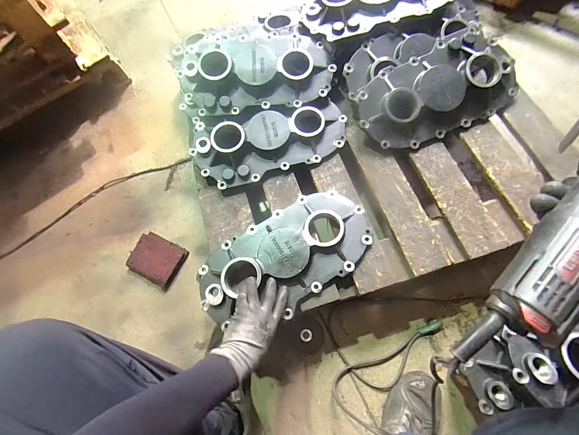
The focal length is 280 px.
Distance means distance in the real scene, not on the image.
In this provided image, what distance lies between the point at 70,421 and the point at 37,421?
0.096ft

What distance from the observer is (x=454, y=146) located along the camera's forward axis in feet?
2.711

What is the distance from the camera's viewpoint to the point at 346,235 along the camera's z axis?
0.629m

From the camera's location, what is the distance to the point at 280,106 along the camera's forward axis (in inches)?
28.35

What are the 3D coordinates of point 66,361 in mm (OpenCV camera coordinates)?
(-253, 163, 314)

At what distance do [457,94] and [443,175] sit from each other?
19.5cm

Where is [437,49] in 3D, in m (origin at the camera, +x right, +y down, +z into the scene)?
(0.364, -0.413, 0.682)

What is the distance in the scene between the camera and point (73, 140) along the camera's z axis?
0.987 m

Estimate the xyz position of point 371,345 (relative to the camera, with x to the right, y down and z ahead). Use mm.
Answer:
(200, 311, 676)

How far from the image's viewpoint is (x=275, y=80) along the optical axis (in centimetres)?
70.5

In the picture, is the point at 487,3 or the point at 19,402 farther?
the point at 487,3

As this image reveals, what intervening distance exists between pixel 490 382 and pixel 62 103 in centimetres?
142.6

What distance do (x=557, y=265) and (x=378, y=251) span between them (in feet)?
1.305

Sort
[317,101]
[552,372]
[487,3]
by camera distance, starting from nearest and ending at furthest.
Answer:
[552,372] < [317,101] < [487,3]

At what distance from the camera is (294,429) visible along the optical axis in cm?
62.7

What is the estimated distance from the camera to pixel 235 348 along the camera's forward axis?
46.5cm

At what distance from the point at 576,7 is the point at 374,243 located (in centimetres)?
113.4

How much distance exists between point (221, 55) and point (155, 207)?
48.6 cm

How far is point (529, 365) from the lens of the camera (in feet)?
1.585

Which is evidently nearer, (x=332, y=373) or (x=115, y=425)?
(x=115, y=425)

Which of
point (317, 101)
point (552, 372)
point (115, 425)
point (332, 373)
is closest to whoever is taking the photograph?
point (115, 425)

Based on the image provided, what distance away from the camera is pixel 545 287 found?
224 mm

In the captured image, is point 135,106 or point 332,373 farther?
point 135,106
